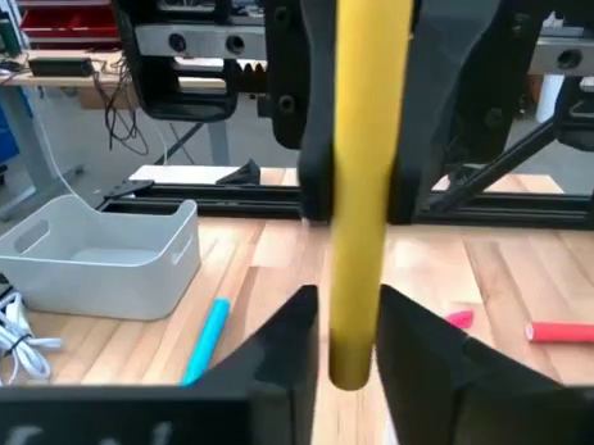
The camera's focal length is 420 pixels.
**Question:** Looking at the yellow marker at (362, 57), would the red marker at (544, 332) have to come closer to the camera or go farther from it to end up there?
A) closer
B) farther
**Answer:** A

**Question:** To keep away from the red marker at (544, 332), should the gripper head left or head right?
A) left
B) right
**Answer:** A

**Question:** Keeping the red marker at (544, 332) where it is, which way must the yellow marker at (362, 57) be moved to reach it, right or left?
A) right
B) left
**Answer:** A

**Question:** With the red marker at (544, 332) as the reference, is the yellow marker at (362, 57) down or up on screen?
A) up
B) down
**Answer:** A

